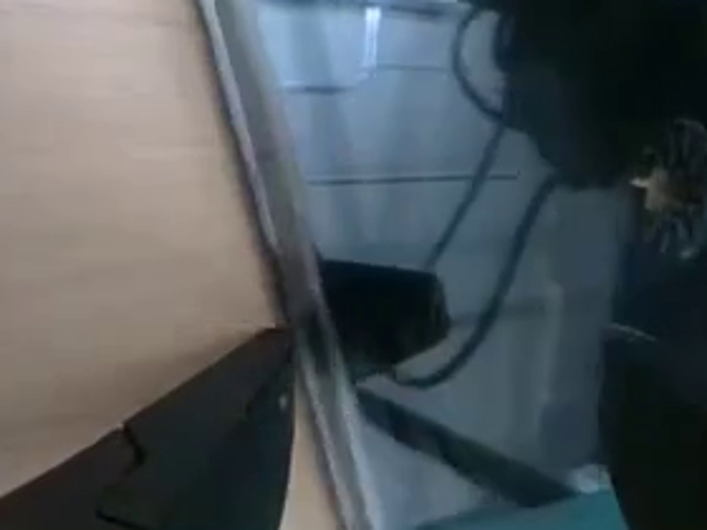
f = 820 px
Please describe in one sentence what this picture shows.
The picture is a blurry close view of a pale tan surface with a greyish edge strip, dark gripper-like parts near it, and a bluish-grey background with dark cables.
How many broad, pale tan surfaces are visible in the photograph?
There is one broad, pale tan surface.
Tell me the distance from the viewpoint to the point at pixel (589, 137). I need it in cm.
13.9
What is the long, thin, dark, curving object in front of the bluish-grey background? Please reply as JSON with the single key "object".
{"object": "cable"}
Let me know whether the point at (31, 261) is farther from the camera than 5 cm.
yes
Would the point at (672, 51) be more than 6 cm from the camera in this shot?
yes
